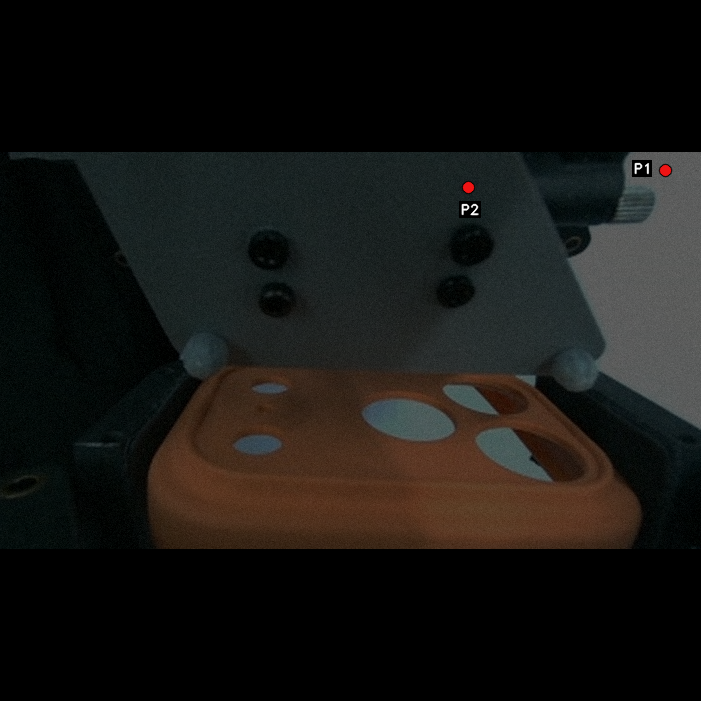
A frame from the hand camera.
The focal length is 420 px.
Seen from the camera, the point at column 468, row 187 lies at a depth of 2.0 in.
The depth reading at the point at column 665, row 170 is 10.8 in.
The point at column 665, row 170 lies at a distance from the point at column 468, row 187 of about 12.0 in.
